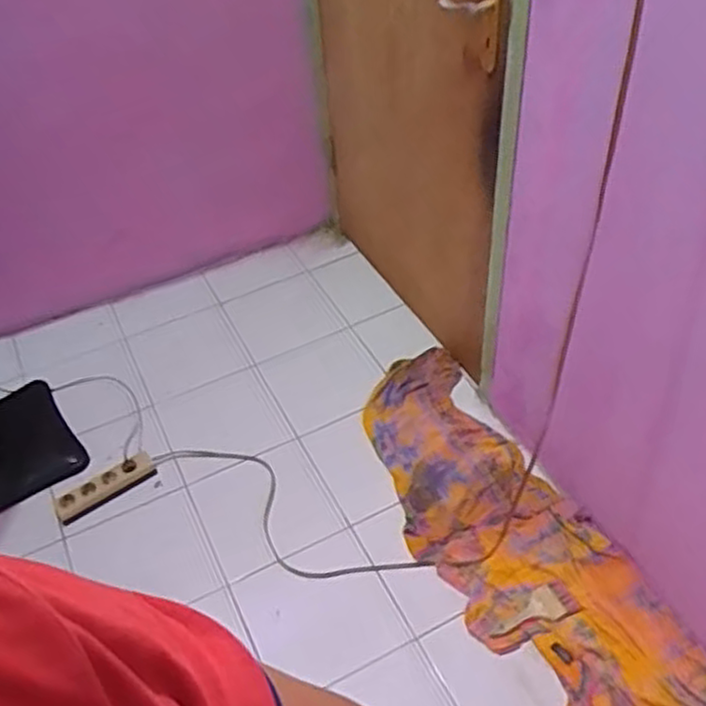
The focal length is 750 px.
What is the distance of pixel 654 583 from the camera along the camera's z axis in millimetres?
1569

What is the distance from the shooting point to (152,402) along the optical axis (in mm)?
1991

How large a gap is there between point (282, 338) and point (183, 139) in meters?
0.862

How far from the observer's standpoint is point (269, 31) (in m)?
0.931

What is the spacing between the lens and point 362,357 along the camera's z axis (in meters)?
2.065

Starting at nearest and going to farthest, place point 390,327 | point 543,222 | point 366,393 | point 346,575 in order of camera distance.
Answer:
point 543,222, point 346,575, point 366,393, point 390,327

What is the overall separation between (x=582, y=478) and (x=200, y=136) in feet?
3.529

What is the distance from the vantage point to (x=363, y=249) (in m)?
2.292

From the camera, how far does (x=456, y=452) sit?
1794mm

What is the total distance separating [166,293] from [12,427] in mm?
582

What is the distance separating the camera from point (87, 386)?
2.029 m

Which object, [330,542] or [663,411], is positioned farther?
[330,542]

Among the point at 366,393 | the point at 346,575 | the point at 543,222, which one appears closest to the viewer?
the point at 543,222

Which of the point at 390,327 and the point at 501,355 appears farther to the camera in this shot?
the point at 390,327

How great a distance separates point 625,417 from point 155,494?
1.055 m

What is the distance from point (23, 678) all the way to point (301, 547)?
1.455 m

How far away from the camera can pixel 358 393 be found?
1.950 m

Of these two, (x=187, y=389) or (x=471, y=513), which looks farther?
(x=187, y=389)

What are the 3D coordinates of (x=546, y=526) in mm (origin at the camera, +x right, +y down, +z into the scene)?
(419, 376, 1621)

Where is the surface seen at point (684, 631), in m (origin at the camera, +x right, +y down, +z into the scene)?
(0.668, 0.560, 1.505)

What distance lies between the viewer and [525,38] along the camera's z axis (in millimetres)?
1263

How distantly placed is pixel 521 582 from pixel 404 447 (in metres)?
0.432

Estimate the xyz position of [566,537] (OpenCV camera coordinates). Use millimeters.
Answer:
(457, 396, 1604)
